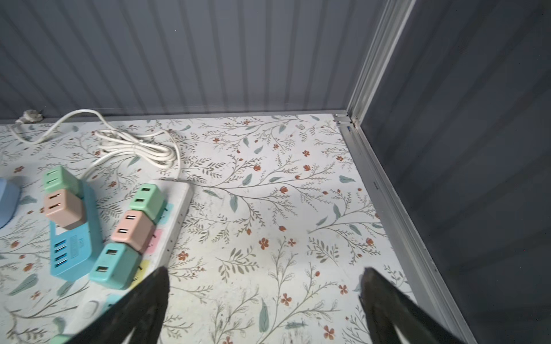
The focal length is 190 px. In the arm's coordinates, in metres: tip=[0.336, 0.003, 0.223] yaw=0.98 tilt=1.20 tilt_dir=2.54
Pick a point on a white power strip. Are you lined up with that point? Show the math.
White power strip: pixel (178, 211)
Going straight down, the gripper lands at: (260, 324)
Gap right in the image ≈ -0.134 m
Gap up in the image ≈ 0.138 m
Image right, in the arm's axes = (cos(yaw), sin(yaw)) = (cos(0.98), sin(0.98)) = (0.557, 0.830)
Image up, in the arm's axes = (-sin(yaw), cos(yaw)) = (-0.830, 0.557)
Move = gap right × image right + gap up × image up = -0.134 × (0.557, 0.830) + 0.138 × (-0.830, 0.557) = (-0.189, -0.034) m
New position = tip + move = (0.336, 0.003) + (-0.189, -0.034) = (0.147, -0.031) m
Length of the move = √((-0.189)² + (-0.034)²) = 0.192 m
Lined up (within 0.02 m)? 0.192 ≥ 0.02, so no
